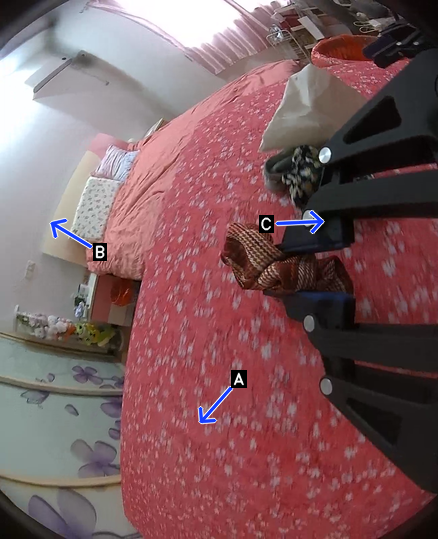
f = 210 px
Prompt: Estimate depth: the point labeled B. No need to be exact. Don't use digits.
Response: one hundred forty-one centimetres

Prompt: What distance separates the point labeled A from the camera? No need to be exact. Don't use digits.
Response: eighteen centimetres

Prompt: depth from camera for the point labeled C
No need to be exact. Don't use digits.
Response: seven centimetres

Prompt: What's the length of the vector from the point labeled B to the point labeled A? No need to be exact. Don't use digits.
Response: two hundred five centimetres

